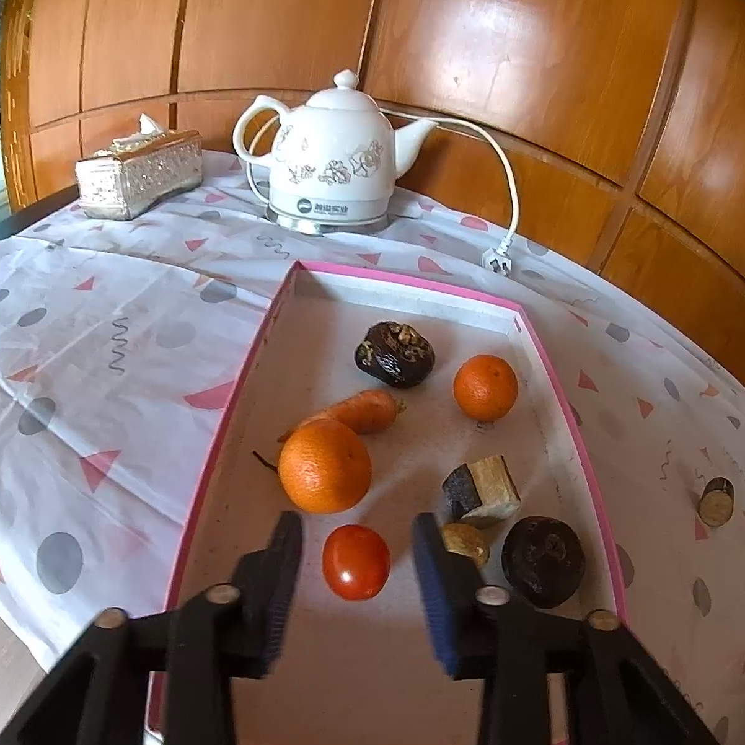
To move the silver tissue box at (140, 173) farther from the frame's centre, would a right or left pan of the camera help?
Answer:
Right.
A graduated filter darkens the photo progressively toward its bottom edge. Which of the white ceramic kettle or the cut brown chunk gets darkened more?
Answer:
The cut brown chunk.
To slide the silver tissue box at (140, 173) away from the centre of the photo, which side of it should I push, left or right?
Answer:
Right.
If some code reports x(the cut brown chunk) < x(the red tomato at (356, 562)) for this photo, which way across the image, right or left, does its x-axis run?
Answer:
Left.
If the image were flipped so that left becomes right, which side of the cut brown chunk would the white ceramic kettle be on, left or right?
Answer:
Right.
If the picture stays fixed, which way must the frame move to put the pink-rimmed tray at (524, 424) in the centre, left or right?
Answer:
Right.
